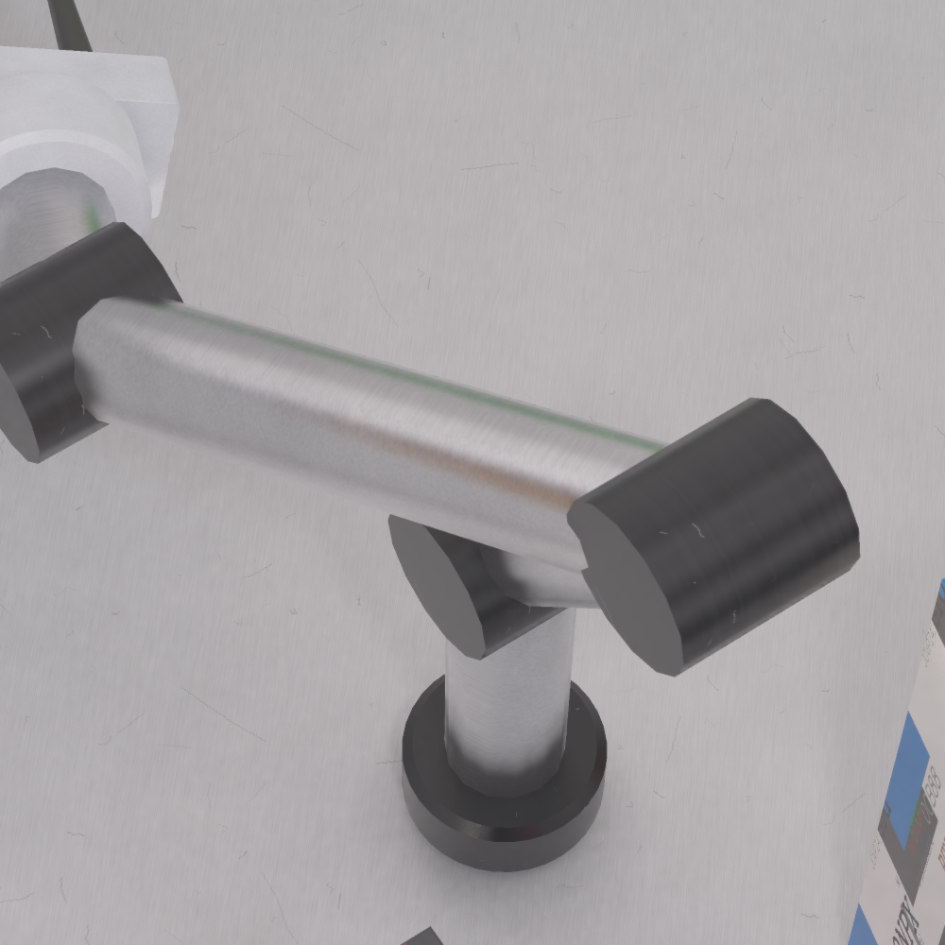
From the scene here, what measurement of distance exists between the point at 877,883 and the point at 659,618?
0.273 metres

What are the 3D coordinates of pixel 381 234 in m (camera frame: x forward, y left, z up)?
(1.535, 0.038, 0.099)

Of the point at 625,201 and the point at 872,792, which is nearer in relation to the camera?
the point at 872,792

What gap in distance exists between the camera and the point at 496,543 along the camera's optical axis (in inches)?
43.87

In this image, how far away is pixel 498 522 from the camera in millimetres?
1102

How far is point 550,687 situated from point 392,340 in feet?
0.827

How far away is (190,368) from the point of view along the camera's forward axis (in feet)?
3.853

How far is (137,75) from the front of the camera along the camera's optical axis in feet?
4.349

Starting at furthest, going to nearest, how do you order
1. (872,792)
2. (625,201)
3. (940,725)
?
1. (625,201)
2. (872,792)
3. (940,725)

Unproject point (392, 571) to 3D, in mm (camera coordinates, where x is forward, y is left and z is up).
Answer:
(1455, 31, -39)

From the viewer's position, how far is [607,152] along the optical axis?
1558 mm

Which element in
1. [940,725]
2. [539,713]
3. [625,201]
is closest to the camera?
[940,725]

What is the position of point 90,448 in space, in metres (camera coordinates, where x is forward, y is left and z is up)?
(1.482, 0.153, 0.010)

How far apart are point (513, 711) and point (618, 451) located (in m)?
0.243

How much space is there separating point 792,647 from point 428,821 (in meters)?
0.167

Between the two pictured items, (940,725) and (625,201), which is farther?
(625,201)

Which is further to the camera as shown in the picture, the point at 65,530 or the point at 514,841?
the point at 65,530

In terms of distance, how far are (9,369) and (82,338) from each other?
2.6 cm

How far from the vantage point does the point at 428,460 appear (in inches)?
43.85

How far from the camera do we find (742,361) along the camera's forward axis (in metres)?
1.506

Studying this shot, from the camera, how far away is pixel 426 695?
54.74 inches

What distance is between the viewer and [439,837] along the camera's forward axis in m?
1.380

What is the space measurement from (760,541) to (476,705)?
278 millimetres
